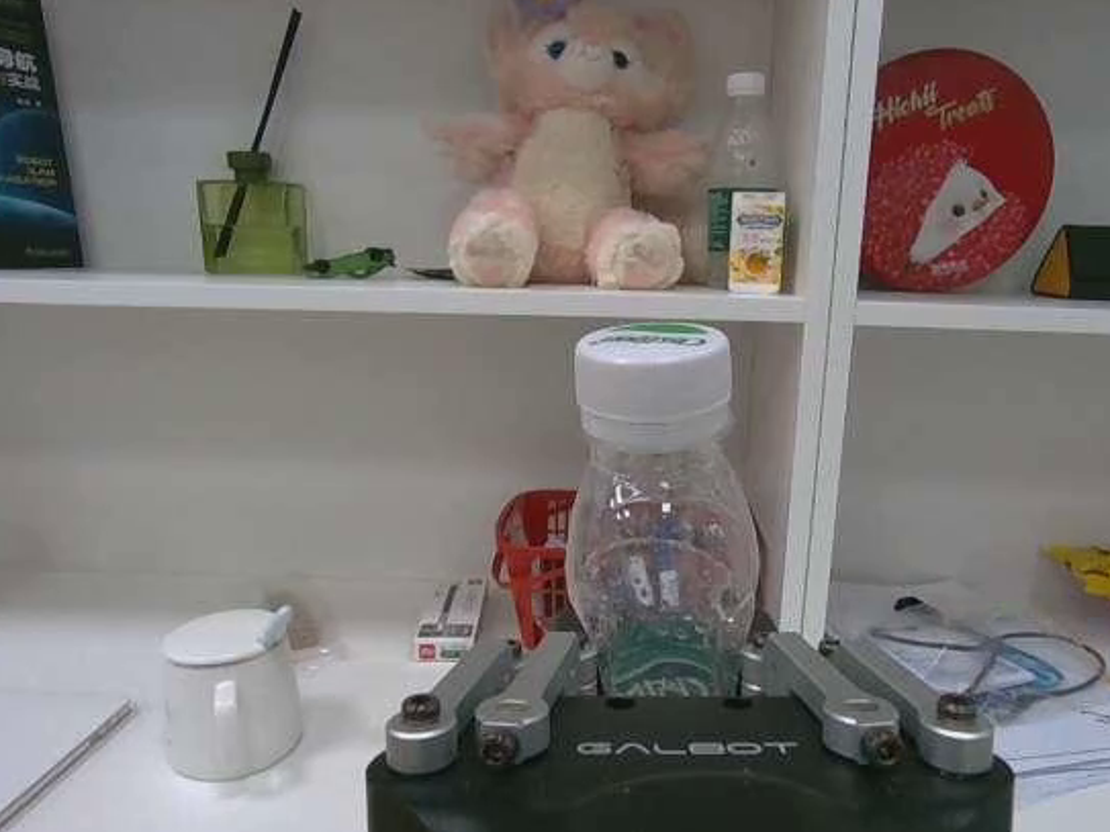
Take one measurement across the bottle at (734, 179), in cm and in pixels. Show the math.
Actual size ≈ 6.2 cm
Edge pixels: (708, 179), (779, 179)
Size in the image = 779 − 708 = 71 px
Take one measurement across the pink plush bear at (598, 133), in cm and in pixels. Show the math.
Actual size ≈ 21.7 cm
Edge pixels: (440, 131), (687, 135)
Size in the image = √((687 − 440)² + (135 − 131)²) = 247 px
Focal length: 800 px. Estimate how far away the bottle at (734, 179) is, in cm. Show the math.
Distance from the camera = focal length × actual size / size in the image = 800 × 6.2 / 71 = 69.9 cm
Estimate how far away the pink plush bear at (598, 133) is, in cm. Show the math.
Distance from the camera = focal length × actual size / size in the image = 800 × 21.7 / 247 = 70.3 cm
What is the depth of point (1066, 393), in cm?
86.3
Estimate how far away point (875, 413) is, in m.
0.870
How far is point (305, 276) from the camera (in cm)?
72.6
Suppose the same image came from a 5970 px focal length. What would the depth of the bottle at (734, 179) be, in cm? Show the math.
Distance from the camera = focal length × actual size / size in the image = 5970 × 6.2 / 71 = 521.3 cm
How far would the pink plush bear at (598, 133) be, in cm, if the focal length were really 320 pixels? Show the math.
Distance from the camera = focal length × actual size / size in the image = 320 × 21.7 / 247 = 28.1 cm
